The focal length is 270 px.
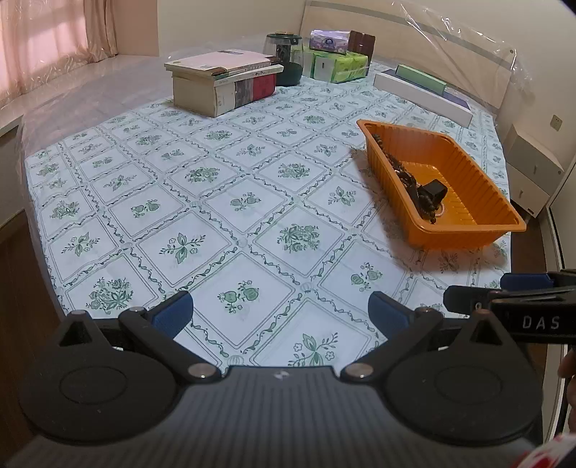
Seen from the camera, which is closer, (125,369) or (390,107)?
(125,369)

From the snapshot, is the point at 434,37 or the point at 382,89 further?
the point at 434,37

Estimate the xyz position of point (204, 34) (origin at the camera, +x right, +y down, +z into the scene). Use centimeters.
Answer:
(-41.8, -105.4, 113.5)

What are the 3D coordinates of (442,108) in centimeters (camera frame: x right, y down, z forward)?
(50.6, -37.9, 67.4)

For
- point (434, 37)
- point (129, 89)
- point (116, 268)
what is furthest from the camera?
point (434, 37)

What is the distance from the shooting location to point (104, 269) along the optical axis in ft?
0.765

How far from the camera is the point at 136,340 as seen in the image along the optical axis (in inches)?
2.86

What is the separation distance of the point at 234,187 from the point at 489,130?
3.287 feet

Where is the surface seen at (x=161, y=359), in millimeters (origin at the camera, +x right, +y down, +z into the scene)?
(-33, 36, 63)

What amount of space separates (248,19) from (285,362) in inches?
69.90

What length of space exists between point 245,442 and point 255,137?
0.461 meters

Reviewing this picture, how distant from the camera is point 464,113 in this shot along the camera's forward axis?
25.24 inches

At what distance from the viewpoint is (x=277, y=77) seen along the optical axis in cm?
66.9

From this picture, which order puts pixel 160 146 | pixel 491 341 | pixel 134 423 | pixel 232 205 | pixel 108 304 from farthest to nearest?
pixel 160 146, pixel 232 205, pixel 108 304, pixel 491 341, pixel 134 423

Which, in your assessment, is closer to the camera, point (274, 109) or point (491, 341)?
point (491, 341)

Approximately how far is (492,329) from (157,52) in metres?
1.495

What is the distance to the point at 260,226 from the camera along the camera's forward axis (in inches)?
11.97

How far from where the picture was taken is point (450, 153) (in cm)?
41.2

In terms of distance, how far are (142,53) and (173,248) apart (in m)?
1.464

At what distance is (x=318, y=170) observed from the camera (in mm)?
394

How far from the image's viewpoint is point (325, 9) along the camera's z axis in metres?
1.454

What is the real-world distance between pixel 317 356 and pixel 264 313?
0.201 ft

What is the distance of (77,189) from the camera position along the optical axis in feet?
1.031
